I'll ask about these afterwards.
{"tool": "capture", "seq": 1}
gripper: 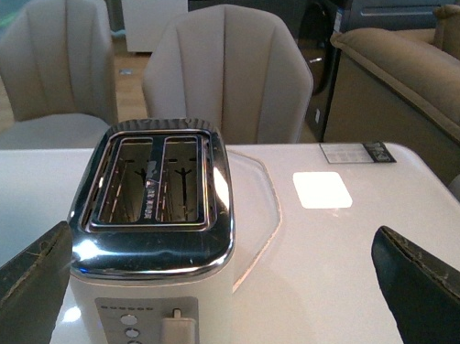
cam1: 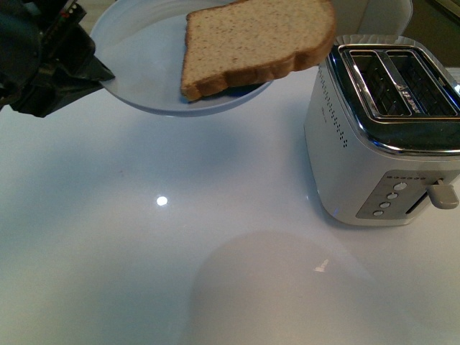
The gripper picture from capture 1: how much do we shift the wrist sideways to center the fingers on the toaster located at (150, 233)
left 4.3 cm

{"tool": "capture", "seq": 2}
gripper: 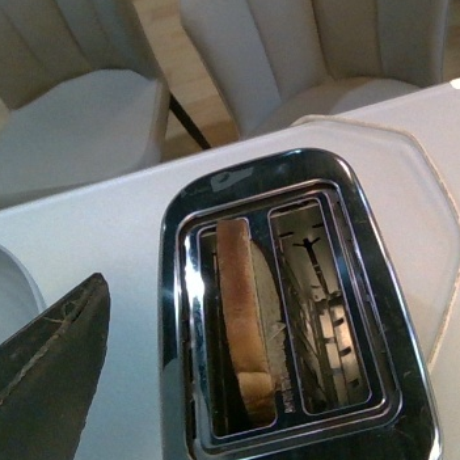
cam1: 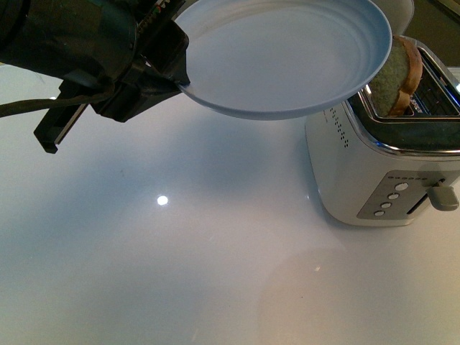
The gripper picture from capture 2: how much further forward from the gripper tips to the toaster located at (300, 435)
~9.5 cm

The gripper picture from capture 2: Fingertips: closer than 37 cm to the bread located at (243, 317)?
yes

